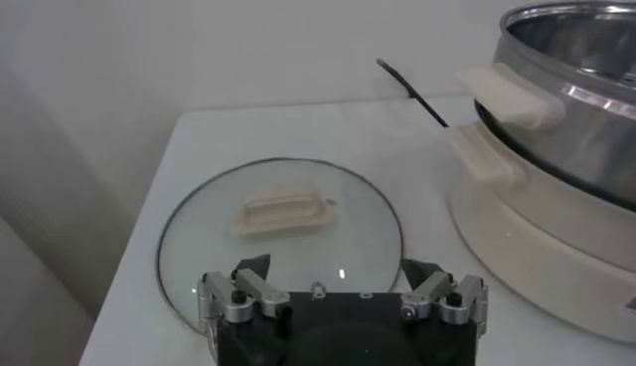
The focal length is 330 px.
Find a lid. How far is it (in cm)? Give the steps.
Location: (294, 210)
Endpoints: (156, 259), (393, 211)
Apparent size = √((393 - 156)² + (259 - 211)²) = 242 px
Actual size ≈ 27.8 cm
Distance = focal length · actual size / apparent size = 330 · 27.8 / 242 = 37.9 cm
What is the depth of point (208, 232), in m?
0.379
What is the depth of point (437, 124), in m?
0.566
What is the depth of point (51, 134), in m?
0.588
